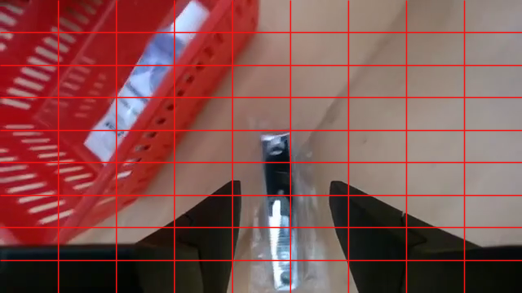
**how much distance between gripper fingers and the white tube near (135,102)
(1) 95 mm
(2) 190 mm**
1

